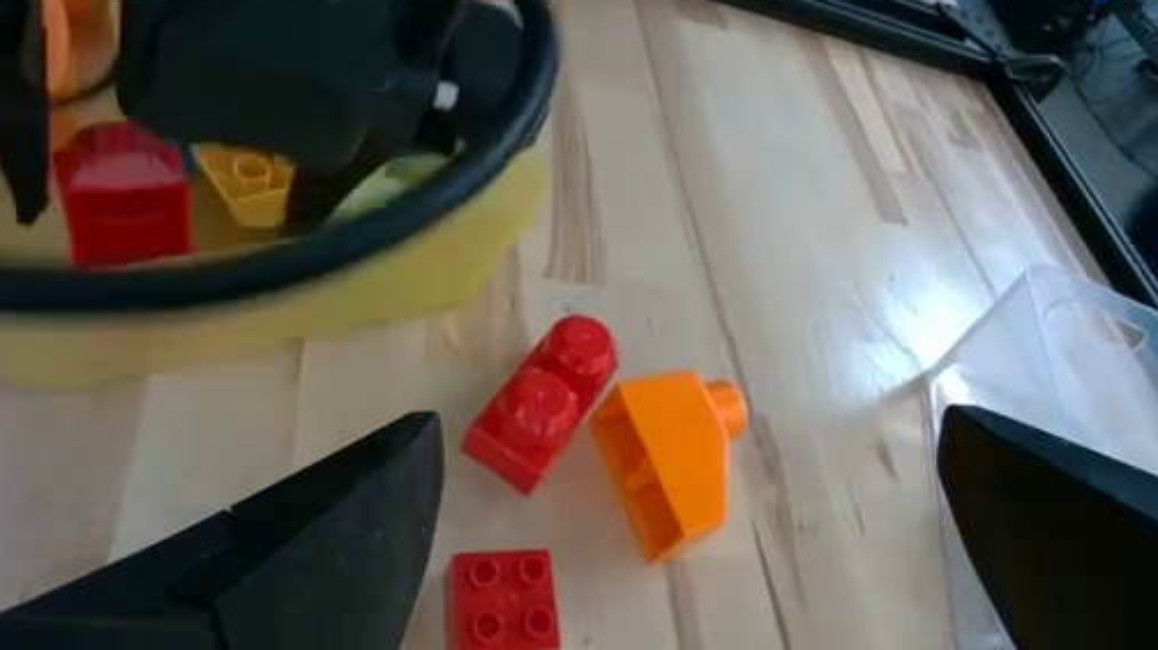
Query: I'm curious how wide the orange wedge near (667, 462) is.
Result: 5.7 cm
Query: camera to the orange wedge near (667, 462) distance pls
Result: 27.4 cm
